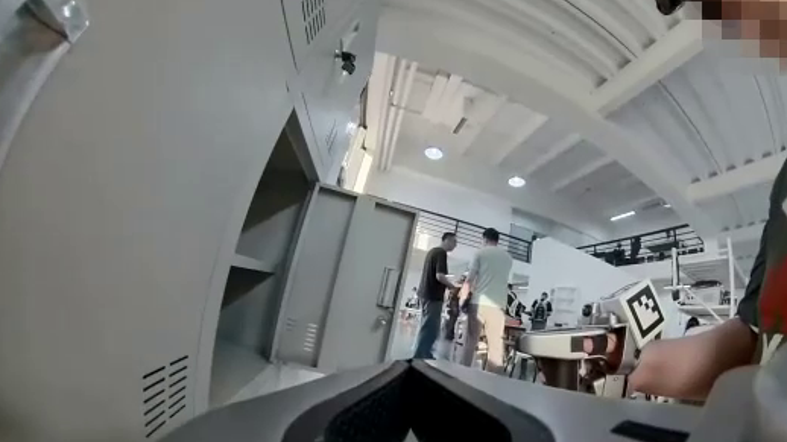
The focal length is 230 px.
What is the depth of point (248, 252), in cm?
49.9
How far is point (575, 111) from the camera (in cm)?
127.0
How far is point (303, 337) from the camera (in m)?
0.466
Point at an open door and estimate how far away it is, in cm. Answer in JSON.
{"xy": [356, 287], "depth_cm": 50.8}
